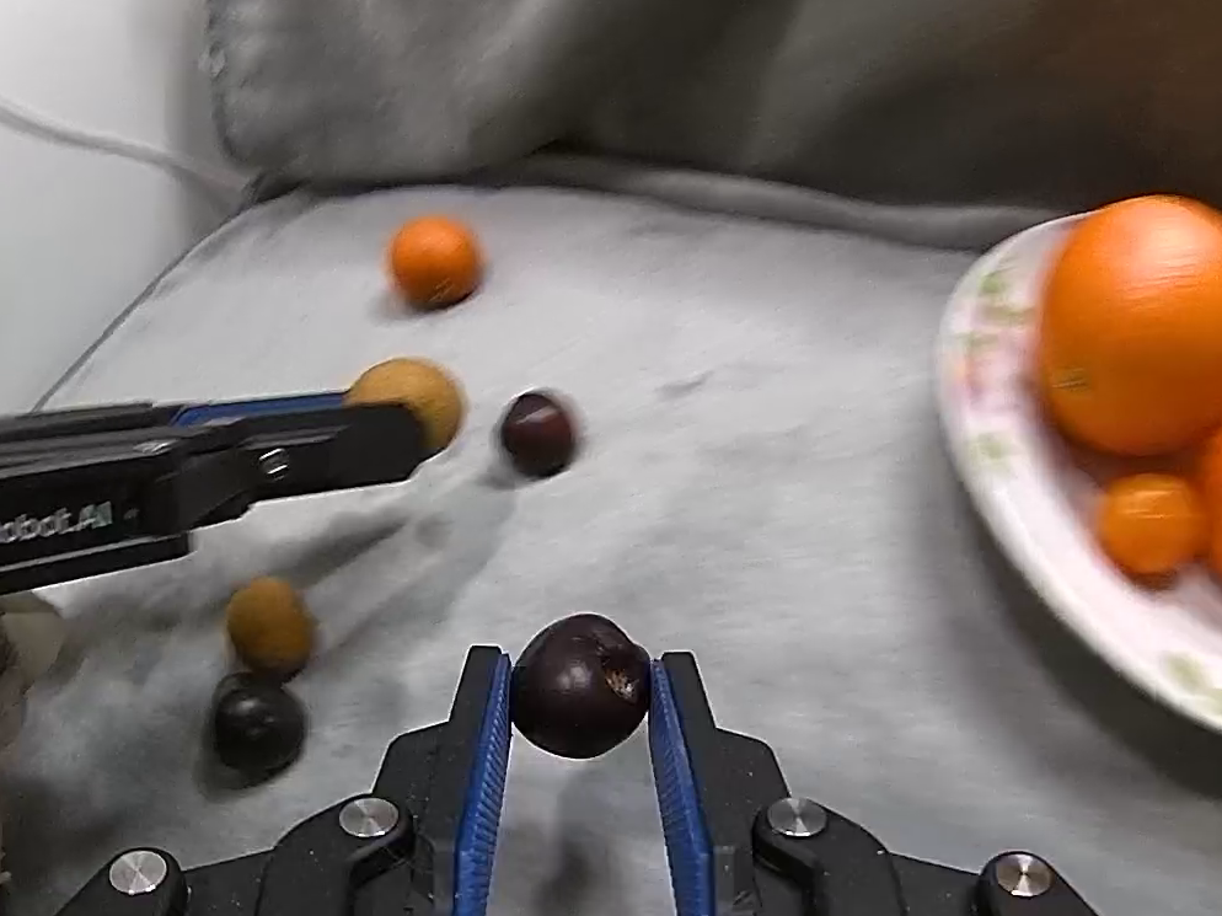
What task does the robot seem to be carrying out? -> The robot seems to be picking up pieces of fruit and sorting them.
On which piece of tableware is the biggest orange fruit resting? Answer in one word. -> Plate
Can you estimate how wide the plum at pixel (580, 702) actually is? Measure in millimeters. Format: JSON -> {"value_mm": 21}
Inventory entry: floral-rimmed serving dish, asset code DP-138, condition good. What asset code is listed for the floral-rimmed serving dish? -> The listed asset code is DP-138.
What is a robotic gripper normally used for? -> Grasping and moving objects
